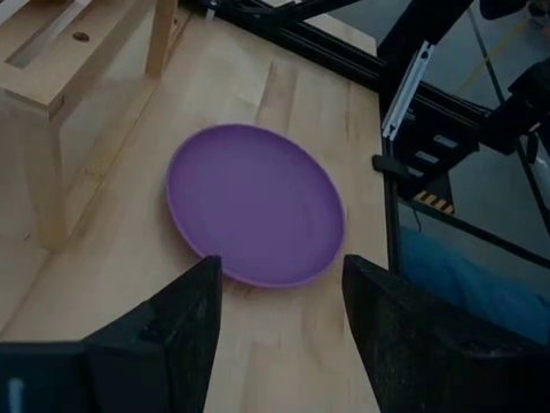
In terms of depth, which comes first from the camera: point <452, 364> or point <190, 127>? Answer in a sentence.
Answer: For point <452, 364> versus point <190, 127>, closer to the camera is point <452, 364>.
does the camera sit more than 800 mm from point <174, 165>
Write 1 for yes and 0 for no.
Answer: 0
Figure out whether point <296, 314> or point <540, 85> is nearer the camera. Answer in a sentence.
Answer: Point <540, 85> and point <296, 314> differ in depth, and the closer of them is point <296, 314>.
